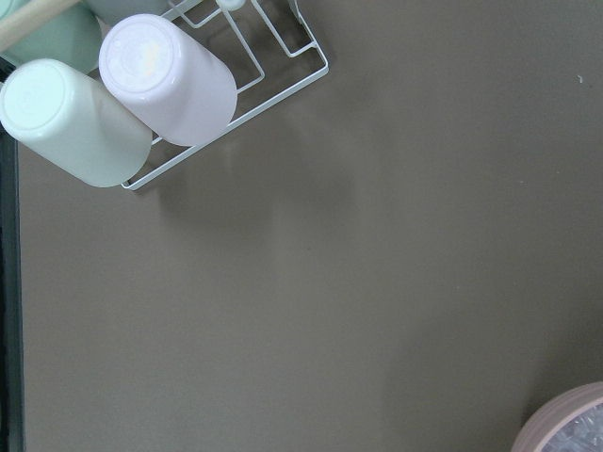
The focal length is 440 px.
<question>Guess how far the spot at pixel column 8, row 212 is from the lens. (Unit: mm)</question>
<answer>445 mm.</answer>
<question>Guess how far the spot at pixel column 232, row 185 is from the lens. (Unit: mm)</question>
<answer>422 mm.</answer>
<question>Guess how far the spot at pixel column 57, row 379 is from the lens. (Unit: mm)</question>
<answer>437 mm.</answer>
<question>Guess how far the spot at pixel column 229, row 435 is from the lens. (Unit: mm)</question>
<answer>416 mm.</answer>
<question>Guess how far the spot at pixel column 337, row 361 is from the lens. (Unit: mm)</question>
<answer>406 mm.</answer>
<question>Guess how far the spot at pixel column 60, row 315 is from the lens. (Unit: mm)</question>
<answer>438 mm.</answer>
